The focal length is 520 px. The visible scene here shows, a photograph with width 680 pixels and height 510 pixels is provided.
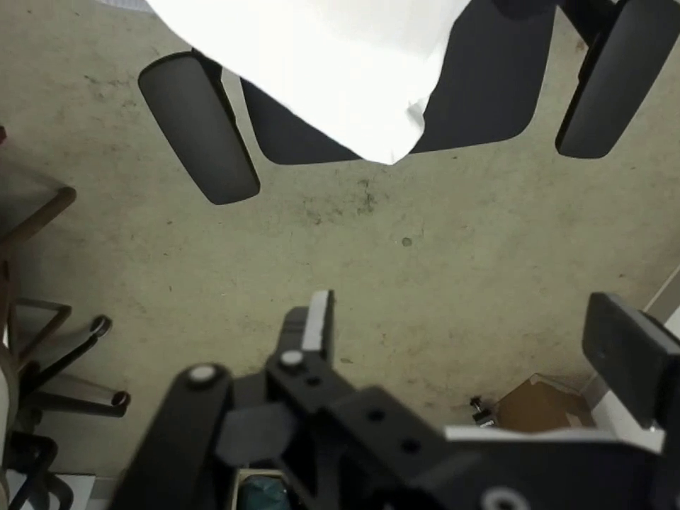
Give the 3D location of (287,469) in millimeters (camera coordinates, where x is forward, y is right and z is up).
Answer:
(117, -12, -48)

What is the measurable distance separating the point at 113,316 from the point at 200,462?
2042mm

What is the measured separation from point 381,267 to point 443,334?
480mm

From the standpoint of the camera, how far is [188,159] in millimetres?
797

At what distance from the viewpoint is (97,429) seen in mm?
2459

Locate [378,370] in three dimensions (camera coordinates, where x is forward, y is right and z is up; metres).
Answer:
(2.261, 0.170, -0.503)

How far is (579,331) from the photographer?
2.14m

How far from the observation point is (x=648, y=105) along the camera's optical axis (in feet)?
4.65

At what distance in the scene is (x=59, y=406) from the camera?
78.29 inches

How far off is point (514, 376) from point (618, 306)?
7.843 ft

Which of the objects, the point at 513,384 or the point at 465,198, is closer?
the point at 465,198

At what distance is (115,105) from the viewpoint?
1.41 m

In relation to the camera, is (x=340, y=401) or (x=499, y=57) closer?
(x=340, y=401)

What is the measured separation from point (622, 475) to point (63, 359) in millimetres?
2117

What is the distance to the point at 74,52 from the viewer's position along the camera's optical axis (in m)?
1.31

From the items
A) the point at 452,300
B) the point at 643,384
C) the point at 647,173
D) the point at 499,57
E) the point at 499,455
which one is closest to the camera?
the point at 499,455

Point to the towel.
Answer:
[346, 63]

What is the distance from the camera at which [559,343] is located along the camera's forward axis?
7.210 ft
